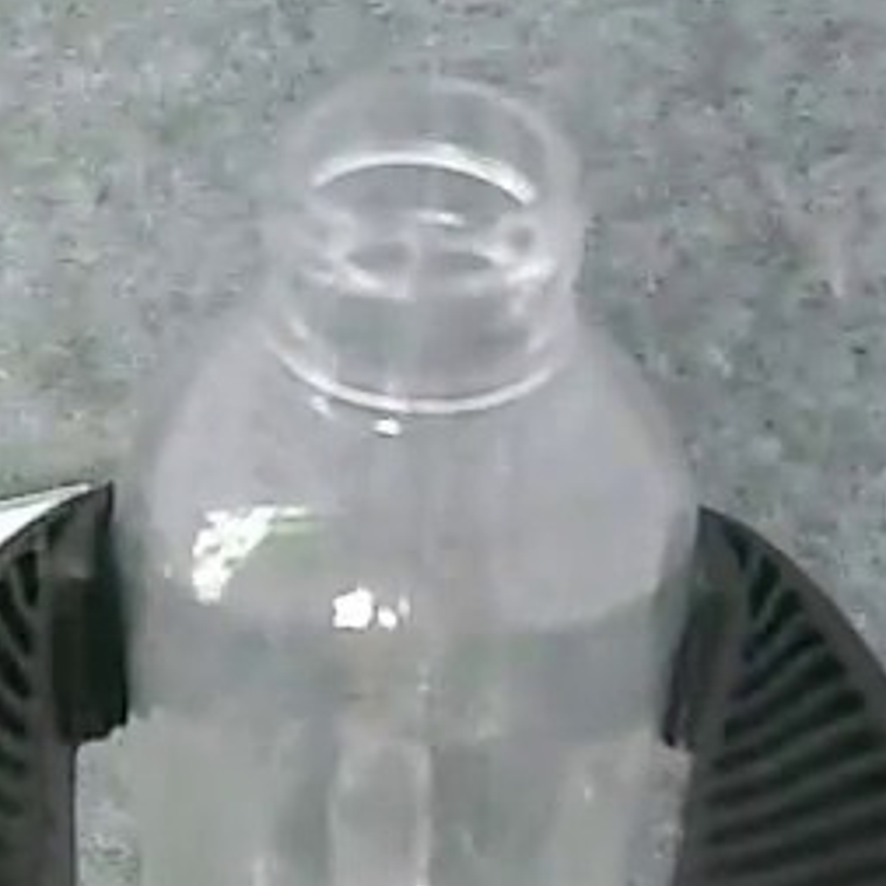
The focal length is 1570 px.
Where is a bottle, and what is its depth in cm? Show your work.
Location: (407, 492)
Edges: (131, 607), (681, 607)
Size in pixels = 681 - 131 = 550 px
Physical size ≈ 4.4 cm
Distance = focal length × physical size / size in pixels = 1570 × 4.4 / 550 = 12.6 cm
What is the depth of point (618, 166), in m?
0.295
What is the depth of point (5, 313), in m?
0.286
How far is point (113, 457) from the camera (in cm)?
27.9
